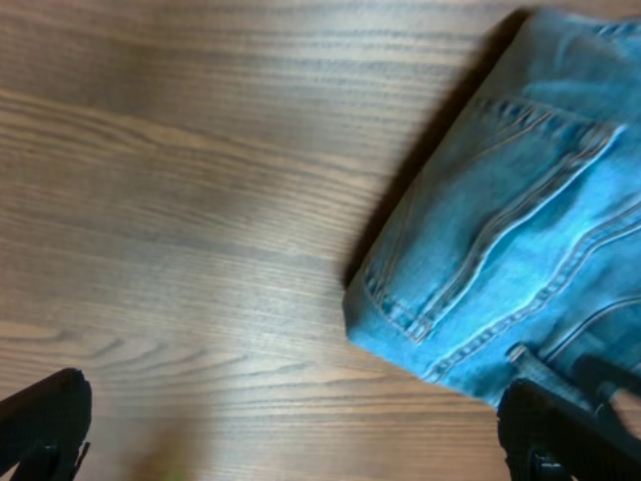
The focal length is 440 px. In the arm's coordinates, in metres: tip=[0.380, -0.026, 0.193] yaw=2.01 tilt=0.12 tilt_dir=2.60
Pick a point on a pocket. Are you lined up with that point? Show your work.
Pocket: pixel (520, 146)
Spot straight below the gripper: (266, 175)
Error right in the picture ≈ 0.132 m
Error up in the picture ≈ 0.030 m
Picture right, in the arm's axes = (cos(yaw), sin(yaw)) = (cos(2.01), sin(2.01)) = (-0.425, 0.905)
Picture up, in the arm's axes = (-sin(yaw), cos(yaw)) = (-0.905, -0.425)
Move = error right · picture right + error up · picture up = 0.132 · (-0.425, 0.905) + 0.030 · (-0.905, -0.425) = (-0.083, 0.107) m
Target = tip + move = (0.380, -0.026) + (-0.083, 0.107) = (0.297, 0.081) m
Length of the move = √((-0.083)² + 0.107²) = 0.135 m
Lined up (within 0.02 m)? 0.135 ≥ 0.02, so no
